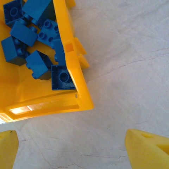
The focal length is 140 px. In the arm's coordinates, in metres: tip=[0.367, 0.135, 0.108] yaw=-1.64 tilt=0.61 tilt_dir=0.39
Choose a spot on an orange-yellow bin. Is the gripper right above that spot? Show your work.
Orange-yellow bin: at (74, 70)
Spot straight below the gripper: (91, 117)
Error right in the image ≈ -0.002 m
Error up in the image ≈ 0.049 m
Image right, in the arm's axes = (cos(yaw), sin(yaw)) = (cos(-1.64), sin(-1.64)) = (-0.069, -0.998)
Image up, in the arm's axes = (-sin(yaw), cos(yaw)) = (0.998, -0.069)
Move = error right × image right + error up × image up = -0.002 × (-0.069, -0.998) + 0.049 × (0.998, -0.069) = (0.049, -0.001) m
New position = tip + move = (0.367, 0.135) + (0.049, -0.001) = (0.416, 0.134) m
Distance to move = √(0.049² + (-0.001)²) = 0.049 m
Lined up (within 0.02 m)? 0.049 ≥ 0.02, so no
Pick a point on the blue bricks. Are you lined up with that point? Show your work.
Blue bricks: at (38, 63)
Spot straight below the gripper: (91, 117)
Error right in the image ≈ -0.059 m
Error up in the image ≈ 0.068 m
Image right, in the arm's axes = (cos(yaw), sin(yaw)) = (cos(-1.64), sin(-1.64)) = (-0.069, -0.998)
Image up, in the arm's axes = (-sin(yaw), cos(yaw)) = (0.998, -0.069)
Move = error right × image right + error up × image up = -0.059 × (-0.069, -0.998) + 0.068 × (0.998, -0.069) = (0.072, 0.054) m
New position = tip + move = (0.367, 0.135) + (0.072, 0.054) = (0.439, 0.189) m
Distance to move = √(0.072² + 0.054²) = 0.090 m
Lined up (within 0.02 m)? 0.090 ≥ 0.02, so no
